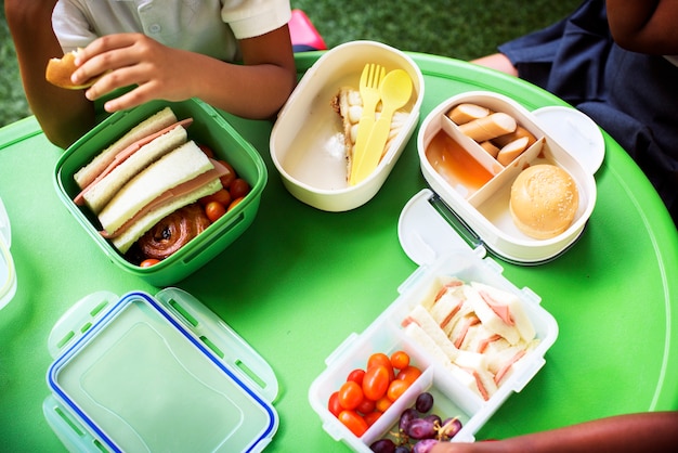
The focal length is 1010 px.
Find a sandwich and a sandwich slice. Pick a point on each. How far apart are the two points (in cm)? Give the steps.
Sandwich: pixel (147, 180), depth ~ 87.2 cm
Sandwich slice: pixel (159, 193), depth ~ 86.6 cm
Gap in the image plane ~ 1.6 cm
Depth gap = 87.2 - 86.6 = 0.6 cm
Straight-line distance = sqrt(gap in the image plane**2 + depth gap**2) = sqrt(1.6**2 + 0.6**2) = 1.7 cm
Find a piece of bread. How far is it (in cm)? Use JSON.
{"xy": [154, 183], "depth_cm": 86.8}
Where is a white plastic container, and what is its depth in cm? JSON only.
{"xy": [398, 339], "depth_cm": 86.5}
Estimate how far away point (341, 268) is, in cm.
91.2
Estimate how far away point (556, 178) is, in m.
0.88
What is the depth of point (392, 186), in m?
0.94
